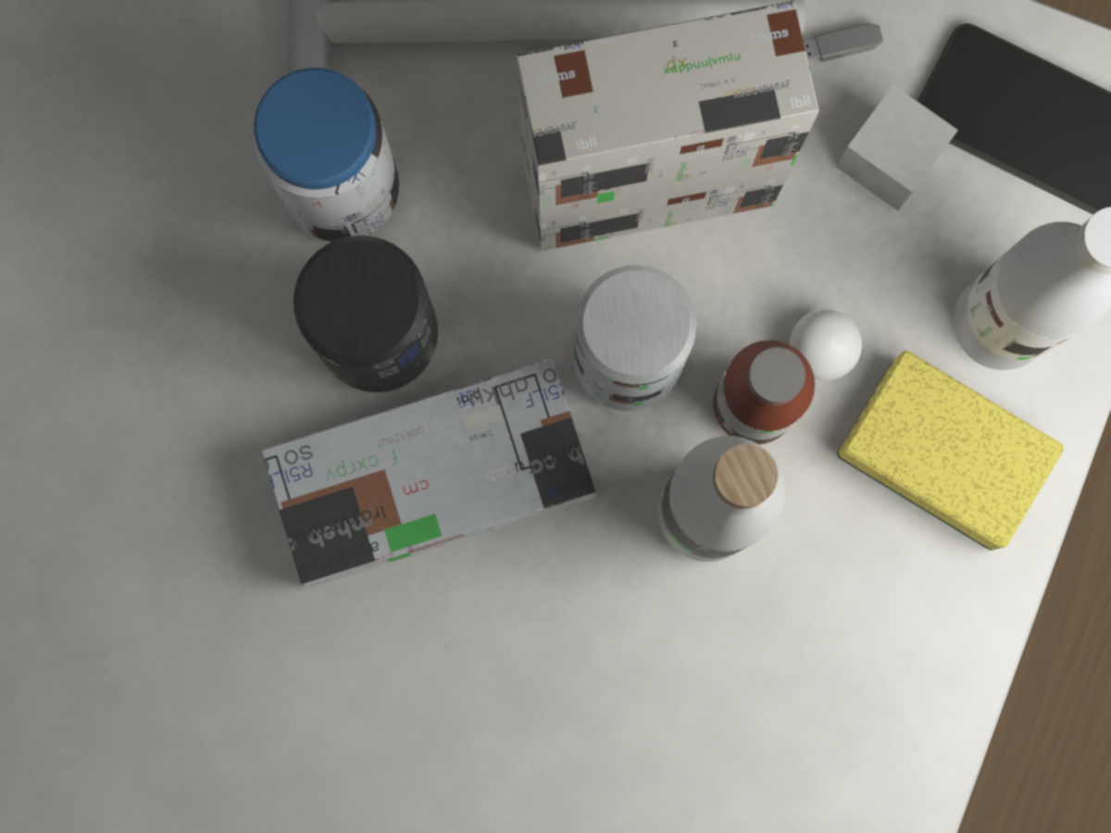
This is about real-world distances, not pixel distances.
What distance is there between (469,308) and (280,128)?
0.602ft

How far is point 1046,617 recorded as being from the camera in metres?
1.99

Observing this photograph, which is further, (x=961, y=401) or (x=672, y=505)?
(x=961, y=401)

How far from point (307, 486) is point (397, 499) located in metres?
0.05

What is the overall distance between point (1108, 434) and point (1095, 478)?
0.05m

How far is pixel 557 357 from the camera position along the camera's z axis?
1127mm

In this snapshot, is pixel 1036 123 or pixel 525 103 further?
pixel 1036 123

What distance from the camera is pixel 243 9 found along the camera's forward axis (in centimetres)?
115.6

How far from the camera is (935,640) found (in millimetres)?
1105

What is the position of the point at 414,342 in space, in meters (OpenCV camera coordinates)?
(-0.079, -0.041, 1.031)

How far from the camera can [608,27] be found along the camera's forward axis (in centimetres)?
113.2

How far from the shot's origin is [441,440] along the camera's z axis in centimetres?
108.5

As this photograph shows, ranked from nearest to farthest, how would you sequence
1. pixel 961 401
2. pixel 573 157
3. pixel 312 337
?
pixel 573 157, pixel 312 337, pixel 961 401

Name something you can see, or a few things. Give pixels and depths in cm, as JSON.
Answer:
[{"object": "jar", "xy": [326, 154], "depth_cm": 100.3}, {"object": "sponge", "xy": [950, 451], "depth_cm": 108.7}]

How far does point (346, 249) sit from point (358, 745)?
0.30 meters

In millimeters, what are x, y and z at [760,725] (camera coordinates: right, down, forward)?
(122, 184, 1099)

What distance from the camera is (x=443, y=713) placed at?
1100mm

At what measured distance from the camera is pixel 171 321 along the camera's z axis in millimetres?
1130
